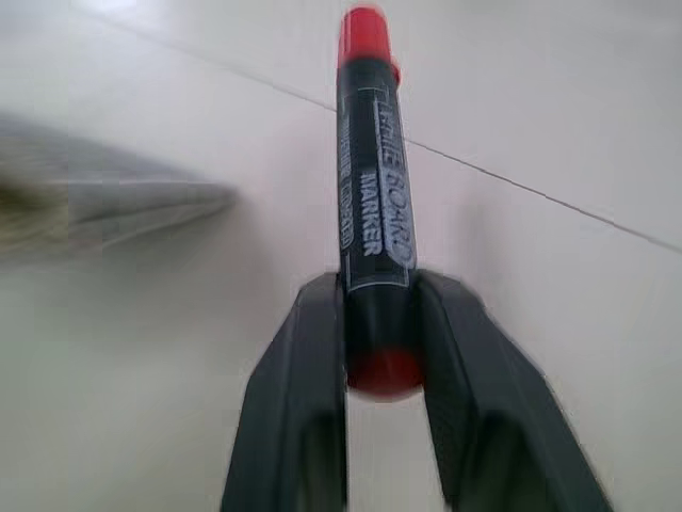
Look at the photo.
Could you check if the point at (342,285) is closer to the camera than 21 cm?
Yep.
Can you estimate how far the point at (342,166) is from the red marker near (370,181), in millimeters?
11
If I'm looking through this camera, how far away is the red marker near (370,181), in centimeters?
9.8
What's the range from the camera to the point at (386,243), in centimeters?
9.0
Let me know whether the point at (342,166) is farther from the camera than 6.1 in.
Nope.
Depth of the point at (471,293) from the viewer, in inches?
3.1
